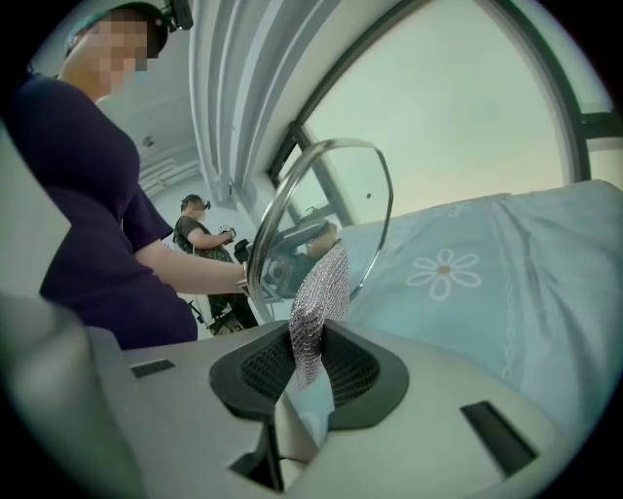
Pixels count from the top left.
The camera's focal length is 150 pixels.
Does the surface at (341, 355) lie beyond 3.9 cm of the camera? Answer in JSON.
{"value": true}

I'd like to know which is nearer the camera: the surface at (253, 128) or the surface at (340, 255). Answer in JSON.
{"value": "surface at (340, 255)"}

Of the two, the surface at (208, 172) and the surface at (197, 158), which is closest to the camera? Answer in JSON.
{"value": "surface at (208, 172)"}

